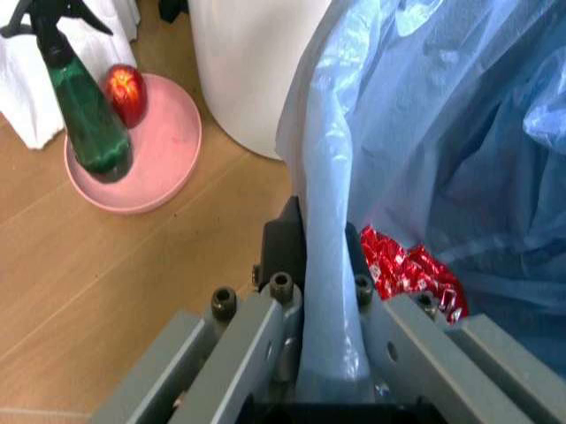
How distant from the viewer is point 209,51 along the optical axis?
1.428 feet

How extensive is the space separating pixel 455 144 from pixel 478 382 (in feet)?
0.587

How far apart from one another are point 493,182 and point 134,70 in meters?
0.497

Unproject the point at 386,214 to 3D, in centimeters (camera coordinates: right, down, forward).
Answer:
(9.3, 0.1, 25.2)

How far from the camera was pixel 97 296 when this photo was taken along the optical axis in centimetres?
40.5

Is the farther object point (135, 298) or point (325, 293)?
point (135, 298)

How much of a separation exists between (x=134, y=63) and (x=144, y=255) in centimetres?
26.9

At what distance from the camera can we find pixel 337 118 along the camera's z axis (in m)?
0.101

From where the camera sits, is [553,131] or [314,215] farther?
[553,131]

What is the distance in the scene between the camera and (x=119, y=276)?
0.419 meters

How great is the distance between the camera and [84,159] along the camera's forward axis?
42.8 centimetres

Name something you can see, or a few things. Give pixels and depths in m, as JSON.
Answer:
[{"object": "pink plate", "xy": [169, 168], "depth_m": 0.483}, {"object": "red apple", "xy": [126, 94], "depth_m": 0.453}, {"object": "green spray bottle", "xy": [89, 132], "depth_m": 0.404}]

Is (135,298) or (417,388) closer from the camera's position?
(417,388)

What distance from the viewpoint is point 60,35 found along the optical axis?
0.326 metres

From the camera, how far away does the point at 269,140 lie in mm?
488

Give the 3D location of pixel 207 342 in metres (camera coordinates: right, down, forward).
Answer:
(-0.022, 0.028, 0.084)

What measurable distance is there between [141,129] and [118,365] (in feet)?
0.960

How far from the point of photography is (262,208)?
48.8 cm
